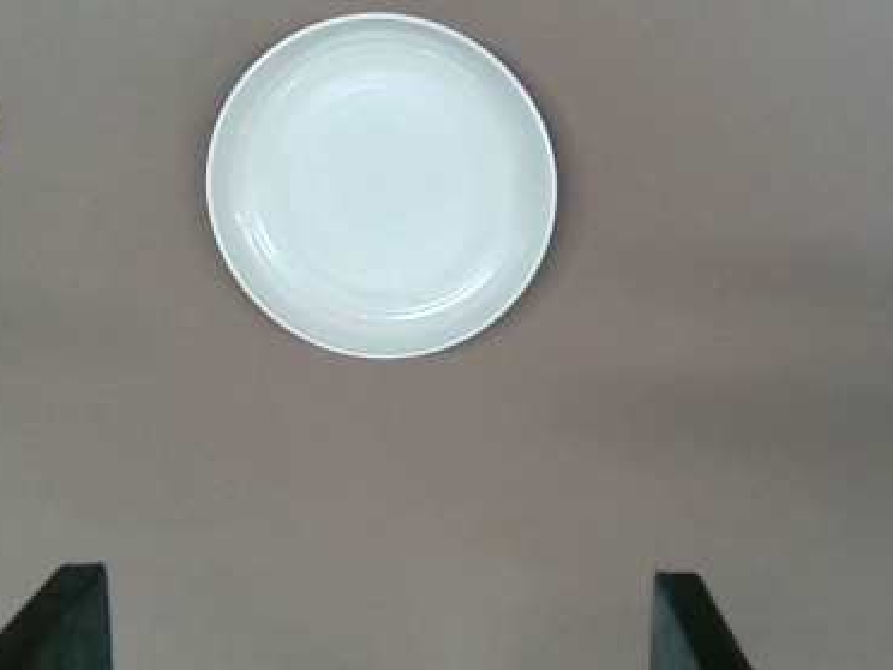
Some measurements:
Relative to the gripper, the plate near 382,166 is on the left.
In the pointing direction, the distance still to close between the jaws and the plate near 382,166 is fifteen inches.
